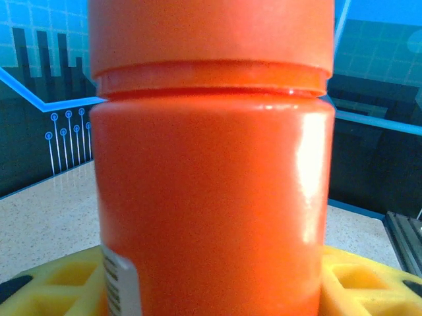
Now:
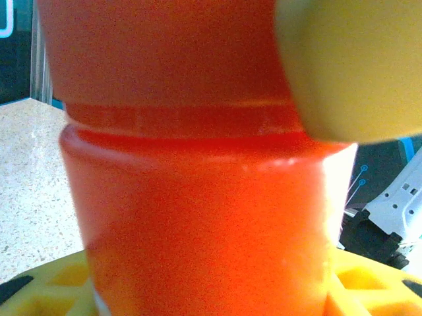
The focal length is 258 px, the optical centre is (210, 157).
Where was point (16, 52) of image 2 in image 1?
hidden
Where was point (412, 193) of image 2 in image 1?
out of view
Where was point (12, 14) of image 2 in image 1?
hidden
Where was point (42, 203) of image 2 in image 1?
hidden
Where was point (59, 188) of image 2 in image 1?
hidden
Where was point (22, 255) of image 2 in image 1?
hidden
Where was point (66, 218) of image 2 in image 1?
hidden
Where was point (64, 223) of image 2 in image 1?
hidden
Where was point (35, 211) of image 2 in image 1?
hidden
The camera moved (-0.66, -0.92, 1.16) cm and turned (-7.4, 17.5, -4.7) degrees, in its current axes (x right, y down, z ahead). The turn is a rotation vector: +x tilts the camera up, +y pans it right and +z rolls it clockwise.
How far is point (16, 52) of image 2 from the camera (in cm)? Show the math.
Same point in image 1: hidden, so can't triangulate
Estimated depth ~ 59.5 cm
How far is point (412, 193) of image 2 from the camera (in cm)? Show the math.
Same point in image 1: out of view, so can't triangulate
Estimated depth ~ 33.5 cm
